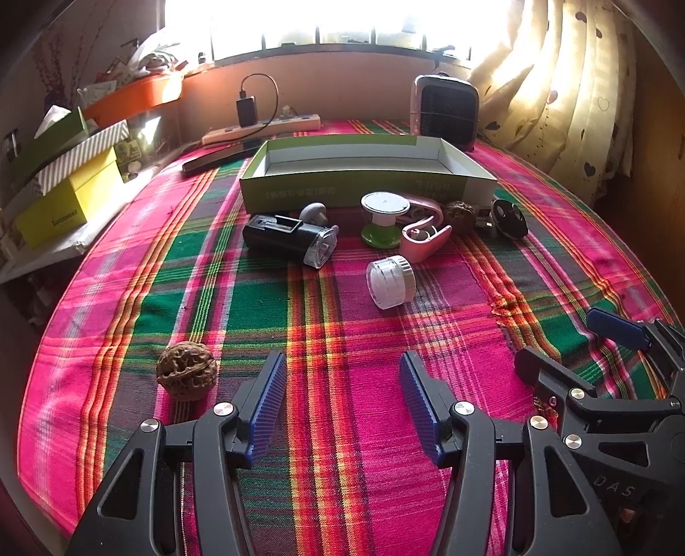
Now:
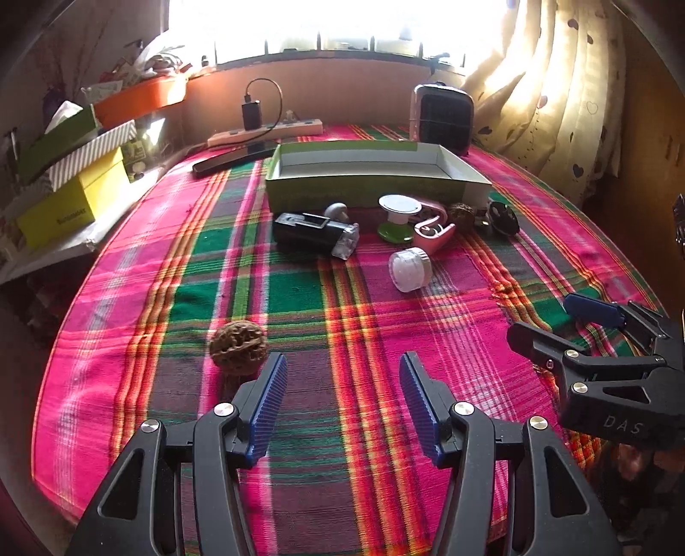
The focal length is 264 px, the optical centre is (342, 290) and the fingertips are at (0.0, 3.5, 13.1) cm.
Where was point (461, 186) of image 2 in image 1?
[462, 182]
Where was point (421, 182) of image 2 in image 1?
[417, 178]
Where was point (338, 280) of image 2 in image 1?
[307, 293]
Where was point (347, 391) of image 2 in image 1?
[301, 429]
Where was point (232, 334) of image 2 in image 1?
[173, 358]
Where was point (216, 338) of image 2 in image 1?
[160, 360]
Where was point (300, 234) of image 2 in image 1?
[270, 239]
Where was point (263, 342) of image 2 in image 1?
[208, 367]
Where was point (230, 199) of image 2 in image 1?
[213, 200]
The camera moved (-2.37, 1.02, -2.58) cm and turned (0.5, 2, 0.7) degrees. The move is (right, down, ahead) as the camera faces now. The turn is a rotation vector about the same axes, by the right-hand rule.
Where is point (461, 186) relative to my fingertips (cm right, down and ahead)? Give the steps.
Same point in image 1: (462, 182)
Lens distortion: too large to triangulate
Depth by eye ≈ 24.0 cm
Right of the camera ≈ 12.4 cm
Down from the camera ≈ -10.9 cm
From the fingertips = (right, down, depth) - fingertips = (12.4, -10.9, 24.0) - (0.0, 3.5, 13.1) = (12.4, -14.4, 10.9) cm
Is that point where the fingertips would close? no
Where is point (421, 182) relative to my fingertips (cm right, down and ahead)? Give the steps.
Same point in image 1: (417, 178)
Lens distortion: too large to triangulate
Depth by eye ≈ 23.4 cm
Right of the camera ≈ 7.7 cm
Down from the camera ≈ -10.6 cm
From the fingertips = (right, down, depth) - fingertips = (7.7, -10.6, 23.4) - (0.0, 3.5, 13.1) = (7.7, -14.1, 10.3) cm
Is that point where the fingertips would close? no
